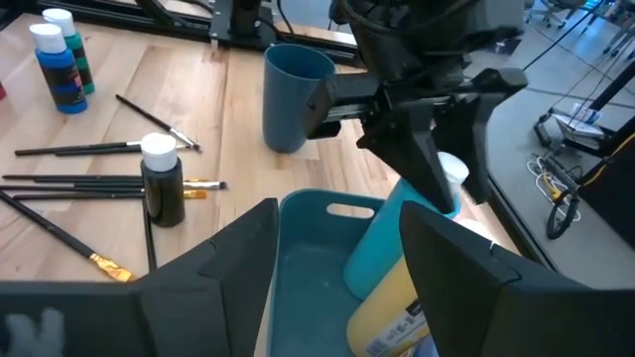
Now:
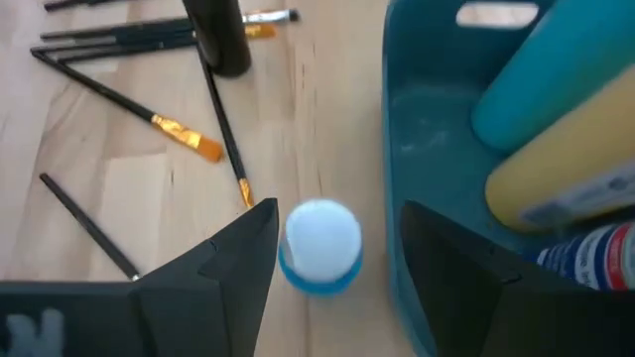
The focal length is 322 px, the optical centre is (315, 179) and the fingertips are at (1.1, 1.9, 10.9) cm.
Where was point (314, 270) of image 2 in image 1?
out of view
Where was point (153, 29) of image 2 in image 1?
[108, 182]
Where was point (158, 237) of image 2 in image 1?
out of view
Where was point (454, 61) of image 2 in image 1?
[329, 233]
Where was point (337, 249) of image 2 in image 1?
out of view
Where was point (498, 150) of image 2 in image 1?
[357, 298]
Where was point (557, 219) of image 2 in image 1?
[382, 353]
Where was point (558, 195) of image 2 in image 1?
[379, 335]
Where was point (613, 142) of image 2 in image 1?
[392, 302]
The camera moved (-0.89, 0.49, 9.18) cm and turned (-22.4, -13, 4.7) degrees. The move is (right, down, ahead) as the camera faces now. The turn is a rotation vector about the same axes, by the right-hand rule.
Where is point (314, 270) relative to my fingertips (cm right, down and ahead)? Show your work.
Match in image 1: out of view, so can't triangulate
Depth: about 10.4 cm
Right of the camera = (x - centre x) * depth / focal length = (314 - 315) * 10.4 / 322 = 0.0 cm
Down from the camera = (y - centre y) * depth / focal length = (270 - 179) * 10.4 / 322 = 2.9 cm
From the fingertips = (right, down, depth) - fingertips = (0.0, 2.9, 10.4) - (1.1, 1.9, 10.9) = (-1.1, 1.0, -0.5) cm
Between the fingers? yes
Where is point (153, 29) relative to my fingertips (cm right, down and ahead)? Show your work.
Match in image 1: (108, 182)
Lens distortion: small
With the camera's turn undone = (108, 182) rotated by (22.4, 13, -4.7) degrees = (187, 71)
Disparity in y = 71 - 29 = 42 px
Pixels from centre = 71 - 179 = -108 px
Depth = (focal length * move down - pixels from centre * move ahead) / disparity = (322 * 0.49 - (-108) * 9.18) / 42 = (157.78 - (-991.44)) / 42 = 1149.22 / 42 = 27.4 cm
Right of the camera: about -13.9 cm
Down from the camera: about -13.0 cm
From the fingertips = (right, down, depth) - fingertips = (-13.9, -13.0, 27.4) - (1.1, 1.9, 10.9) = (-15.0, -14.9, 16.5) cm
Between the fingers? no
